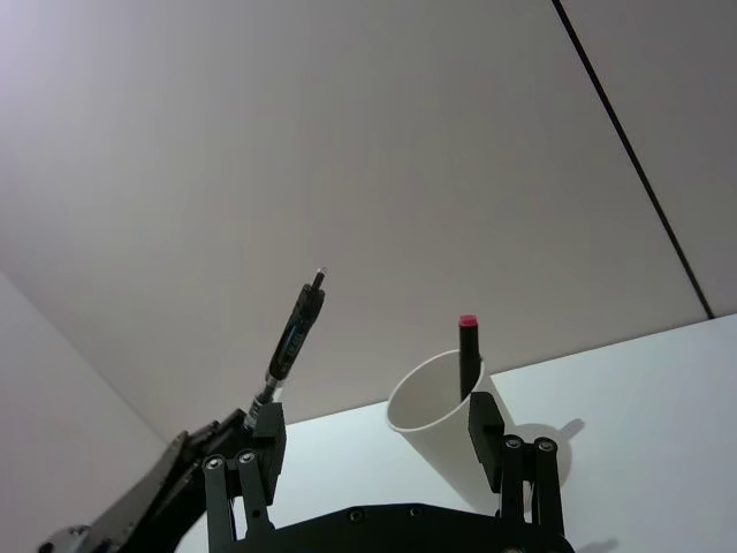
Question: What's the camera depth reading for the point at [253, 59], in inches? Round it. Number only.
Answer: 16

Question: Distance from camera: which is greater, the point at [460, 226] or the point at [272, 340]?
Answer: point at [272, 340]

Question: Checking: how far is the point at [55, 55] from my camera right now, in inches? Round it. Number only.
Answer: 20

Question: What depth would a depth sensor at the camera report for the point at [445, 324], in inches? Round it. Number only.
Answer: 20

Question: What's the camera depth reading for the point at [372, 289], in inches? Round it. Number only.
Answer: 20

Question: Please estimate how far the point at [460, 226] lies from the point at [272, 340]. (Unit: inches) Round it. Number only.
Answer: 13

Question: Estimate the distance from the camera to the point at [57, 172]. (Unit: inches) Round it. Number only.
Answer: 24

